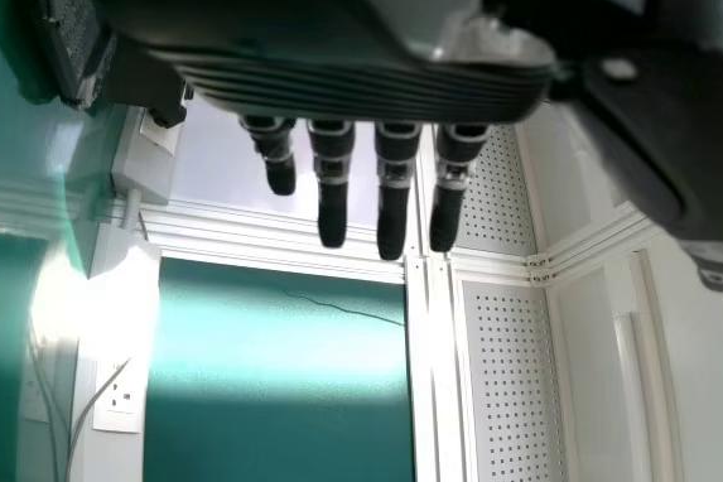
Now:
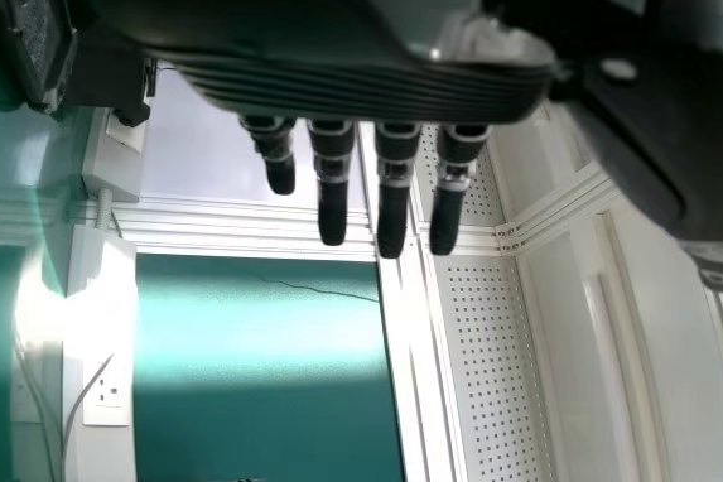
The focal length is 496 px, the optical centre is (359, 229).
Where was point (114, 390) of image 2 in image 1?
[127, 396]
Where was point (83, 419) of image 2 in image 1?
[93, 424]
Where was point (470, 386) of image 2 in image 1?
[489, 419]
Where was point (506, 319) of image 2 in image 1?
[532, 353]
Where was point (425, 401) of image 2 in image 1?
[444, 431]
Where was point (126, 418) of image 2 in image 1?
[137, 425]
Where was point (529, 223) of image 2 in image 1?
[562, 256]
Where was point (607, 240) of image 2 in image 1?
[641, 278]
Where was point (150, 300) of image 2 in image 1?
[171, 306]
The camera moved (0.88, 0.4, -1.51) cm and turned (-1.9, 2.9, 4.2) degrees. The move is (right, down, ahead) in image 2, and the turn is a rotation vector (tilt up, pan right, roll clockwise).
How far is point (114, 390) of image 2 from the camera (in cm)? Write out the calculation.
Same point in image 1: (127, 396)
Lens distortion: too large to triangulate
Depth: about 52.0 cm
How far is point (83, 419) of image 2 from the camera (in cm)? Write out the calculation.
Same point in image 1: (93, 424)
Lens distortion: too large to triangulate
Depth: about 47.3 cm
